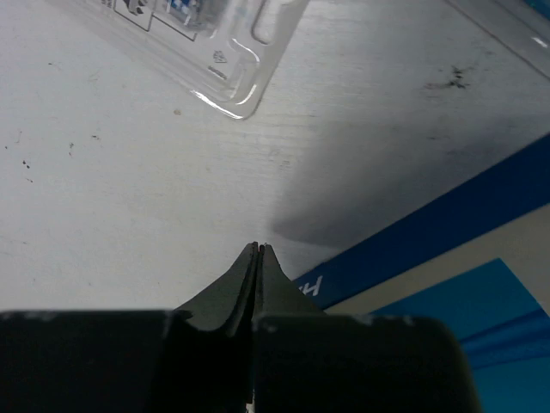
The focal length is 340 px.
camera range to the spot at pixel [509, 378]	0.12 m.
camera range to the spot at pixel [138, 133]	0.16 m.
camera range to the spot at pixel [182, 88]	0.14 m.
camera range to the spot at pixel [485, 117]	0.11 m.
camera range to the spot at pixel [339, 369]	0.03 m.
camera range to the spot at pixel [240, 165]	0.15 m.
